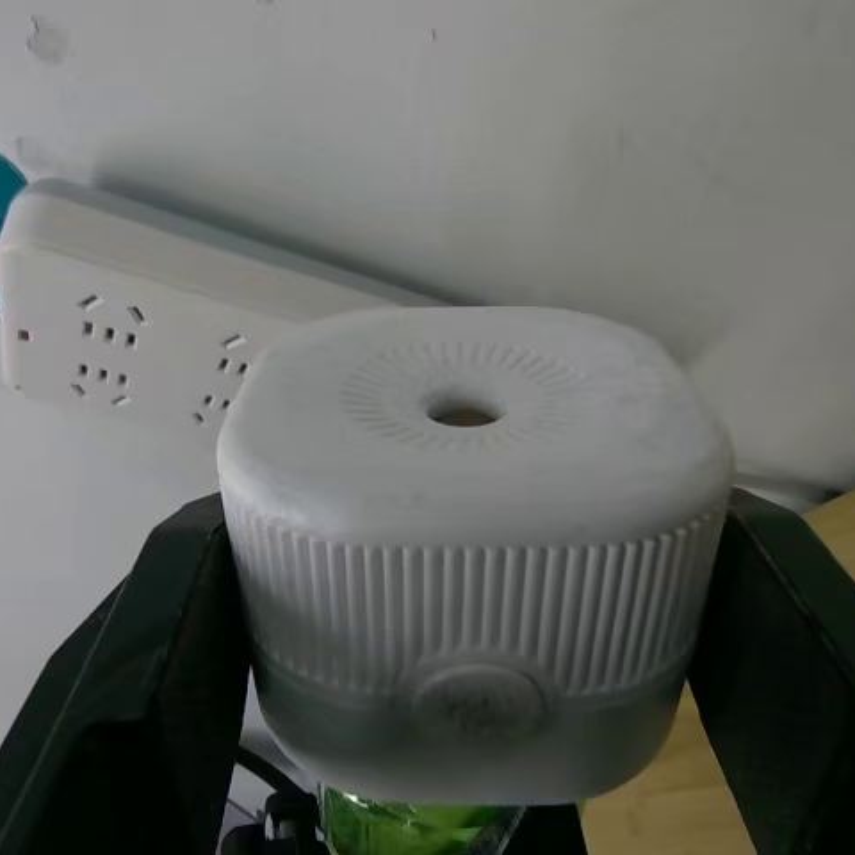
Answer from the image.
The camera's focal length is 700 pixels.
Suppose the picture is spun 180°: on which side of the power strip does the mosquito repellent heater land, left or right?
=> left
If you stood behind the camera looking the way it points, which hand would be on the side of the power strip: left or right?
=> left
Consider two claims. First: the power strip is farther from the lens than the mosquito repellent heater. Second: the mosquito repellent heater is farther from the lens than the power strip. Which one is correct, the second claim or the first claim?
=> the first claim
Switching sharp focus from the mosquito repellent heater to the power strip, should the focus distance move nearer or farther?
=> farther
